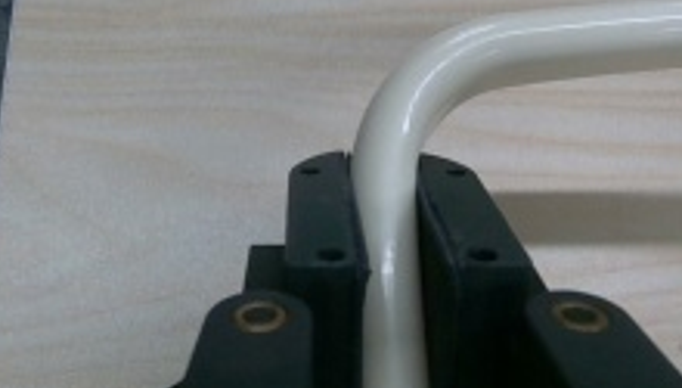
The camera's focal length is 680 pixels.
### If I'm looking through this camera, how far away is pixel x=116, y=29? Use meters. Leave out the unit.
0.153

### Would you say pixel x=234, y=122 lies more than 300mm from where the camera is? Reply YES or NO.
NO

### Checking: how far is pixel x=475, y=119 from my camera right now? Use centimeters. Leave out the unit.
16.0

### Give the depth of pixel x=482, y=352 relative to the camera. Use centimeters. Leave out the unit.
7.7

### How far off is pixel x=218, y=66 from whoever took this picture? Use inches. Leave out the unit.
6.1

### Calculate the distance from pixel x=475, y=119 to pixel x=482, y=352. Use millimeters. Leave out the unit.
92

